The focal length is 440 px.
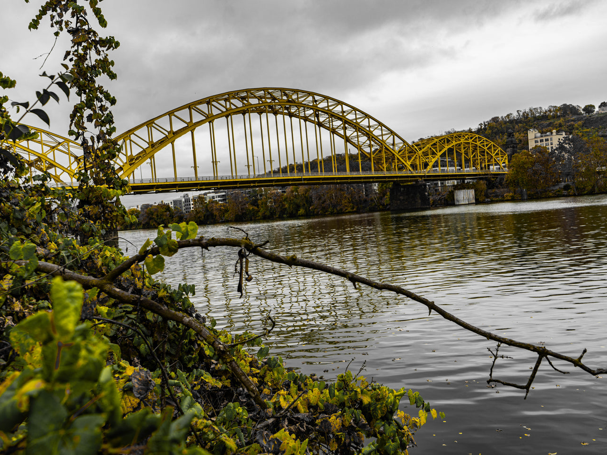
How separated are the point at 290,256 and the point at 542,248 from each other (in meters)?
17.0

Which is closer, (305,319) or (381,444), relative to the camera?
(381,444)

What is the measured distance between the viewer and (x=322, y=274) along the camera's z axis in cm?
1496

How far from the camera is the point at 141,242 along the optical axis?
39604 millimetres

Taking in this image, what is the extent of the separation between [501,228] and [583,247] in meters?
9.77

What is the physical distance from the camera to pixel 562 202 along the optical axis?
51.0 metres

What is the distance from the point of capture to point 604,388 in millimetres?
4824

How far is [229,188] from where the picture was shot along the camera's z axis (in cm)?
5148

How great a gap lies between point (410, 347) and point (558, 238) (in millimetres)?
15572

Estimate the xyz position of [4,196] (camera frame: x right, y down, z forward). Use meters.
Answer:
(-2.23, -0.23, 3.23)

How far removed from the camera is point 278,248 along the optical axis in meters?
24.9

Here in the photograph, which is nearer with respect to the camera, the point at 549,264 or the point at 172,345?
the point at 172,345

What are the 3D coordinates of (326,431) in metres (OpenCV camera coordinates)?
(0.13, 1.18, 2.56)

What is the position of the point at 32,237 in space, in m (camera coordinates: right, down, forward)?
(-1.89, 0.07, 3.03)

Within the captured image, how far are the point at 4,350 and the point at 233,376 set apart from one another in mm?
1566

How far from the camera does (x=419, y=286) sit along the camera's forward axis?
36.2 feet

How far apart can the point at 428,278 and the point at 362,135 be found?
67.6 metres

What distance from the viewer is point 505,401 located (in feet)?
15.4

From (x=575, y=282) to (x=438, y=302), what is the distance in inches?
141

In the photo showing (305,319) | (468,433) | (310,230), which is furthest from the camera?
(310,230)

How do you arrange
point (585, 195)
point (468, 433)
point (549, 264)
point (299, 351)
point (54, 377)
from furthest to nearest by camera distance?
point (585, 195), point (549, 264), point (299, 351), point (468, 433), point (54, 377)

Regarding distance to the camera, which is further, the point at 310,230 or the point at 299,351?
the point at 310,230

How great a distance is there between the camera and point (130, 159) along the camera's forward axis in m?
49.3
